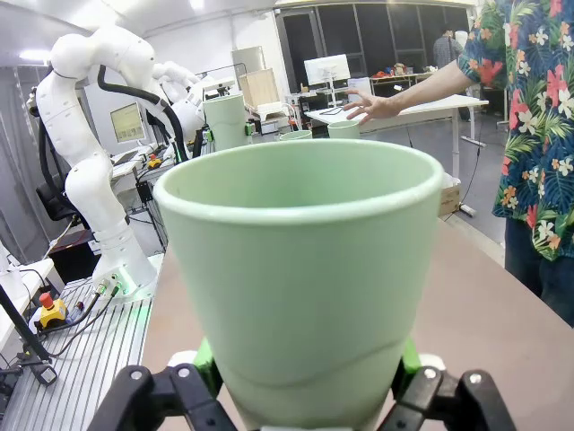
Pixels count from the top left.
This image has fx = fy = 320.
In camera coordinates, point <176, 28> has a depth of four hundred fifty-two centimetres.
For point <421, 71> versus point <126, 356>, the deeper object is point <421, 71>.
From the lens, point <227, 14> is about four hundred fifty-eight centimetres away.
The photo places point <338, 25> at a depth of four hundred ninety-three centimetres.
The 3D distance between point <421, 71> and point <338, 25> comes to one hundred ninety-four centimetres.
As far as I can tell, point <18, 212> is three hundred four centimetres from the camera.
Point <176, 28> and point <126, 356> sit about five hundred fifty-six centimetres from each other.
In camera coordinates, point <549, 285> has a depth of fifty-five centimetres.
